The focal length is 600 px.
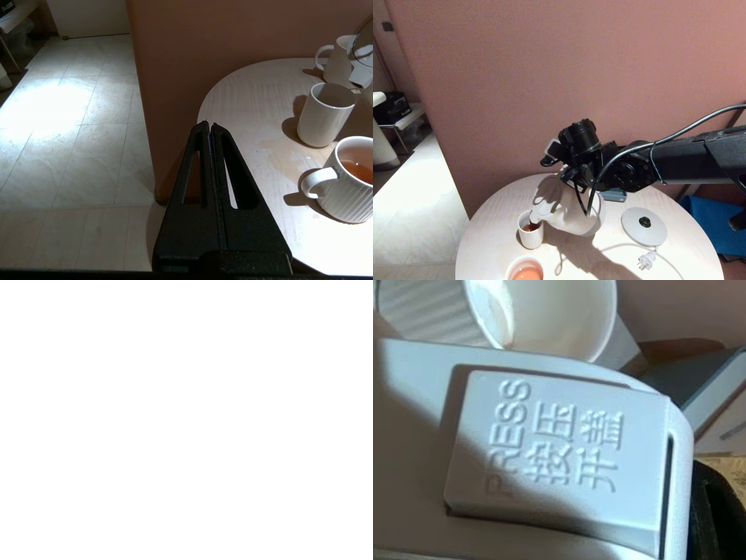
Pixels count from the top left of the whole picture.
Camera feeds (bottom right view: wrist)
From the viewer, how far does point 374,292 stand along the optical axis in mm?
319

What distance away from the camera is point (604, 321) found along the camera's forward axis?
31.2cm

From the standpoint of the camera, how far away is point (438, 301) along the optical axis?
0.275 metres

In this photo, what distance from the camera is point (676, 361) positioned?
17.52 inches

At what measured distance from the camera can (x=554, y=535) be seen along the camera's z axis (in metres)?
0.084

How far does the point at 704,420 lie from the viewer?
36.9 centimetres

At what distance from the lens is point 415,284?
0.951ft
